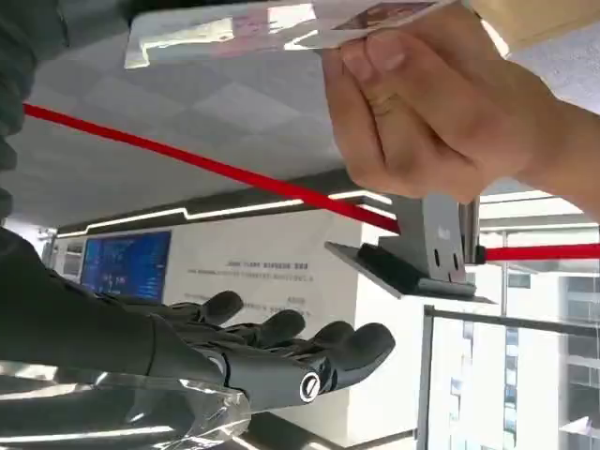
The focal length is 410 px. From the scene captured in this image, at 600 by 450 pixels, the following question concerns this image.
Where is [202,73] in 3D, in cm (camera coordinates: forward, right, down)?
(210.8, -51.0, -79.3)

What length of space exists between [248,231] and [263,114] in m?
1.734

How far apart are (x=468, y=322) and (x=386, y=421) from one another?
121.1cm

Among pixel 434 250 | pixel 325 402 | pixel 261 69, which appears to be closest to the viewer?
pixel 434 250

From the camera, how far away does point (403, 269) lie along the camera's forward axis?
1118 mm

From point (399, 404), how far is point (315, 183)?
201.2 cm

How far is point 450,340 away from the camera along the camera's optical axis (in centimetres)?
375.1

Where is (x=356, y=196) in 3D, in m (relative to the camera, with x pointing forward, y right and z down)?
(3.362, 0.461, -0.235)

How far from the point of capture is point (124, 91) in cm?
237.1

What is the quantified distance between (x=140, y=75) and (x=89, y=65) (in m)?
0.261

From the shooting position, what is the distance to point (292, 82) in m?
2.140

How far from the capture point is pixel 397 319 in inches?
132.67

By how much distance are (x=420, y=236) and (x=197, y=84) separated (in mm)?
1641

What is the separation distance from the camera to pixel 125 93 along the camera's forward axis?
240.6 centimetres

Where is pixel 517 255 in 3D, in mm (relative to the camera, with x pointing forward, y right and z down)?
(1357, 718, 101)

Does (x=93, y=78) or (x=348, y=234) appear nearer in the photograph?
(x=93, y=78)

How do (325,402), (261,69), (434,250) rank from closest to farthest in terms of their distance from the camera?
(434,250)
(261,69)
(325,402)

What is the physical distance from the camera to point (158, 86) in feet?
7.495

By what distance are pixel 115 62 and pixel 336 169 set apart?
2.001m

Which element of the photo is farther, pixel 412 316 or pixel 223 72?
pixel 412 316

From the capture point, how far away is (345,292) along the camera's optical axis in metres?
3.177

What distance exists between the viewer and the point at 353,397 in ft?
9.571

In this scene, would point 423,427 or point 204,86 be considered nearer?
point 204,86
